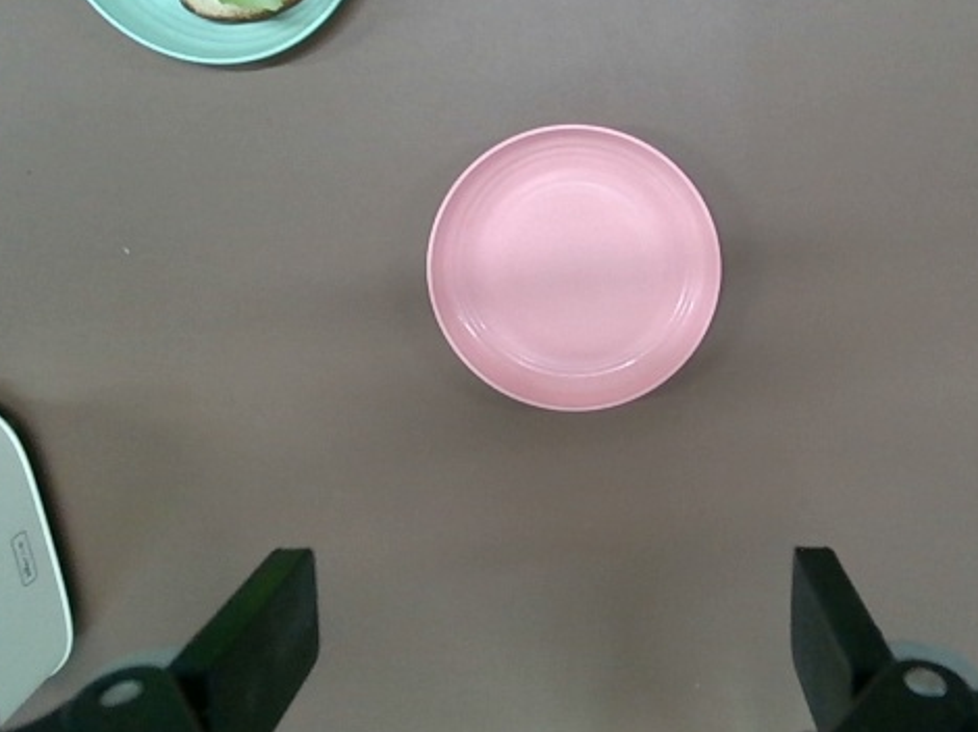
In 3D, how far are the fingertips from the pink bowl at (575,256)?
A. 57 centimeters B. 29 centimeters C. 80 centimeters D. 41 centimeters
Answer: D
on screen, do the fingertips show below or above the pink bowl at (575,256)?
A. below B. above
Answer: A
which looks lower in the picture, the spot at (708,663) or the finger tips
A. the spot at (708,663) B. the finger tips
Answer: A
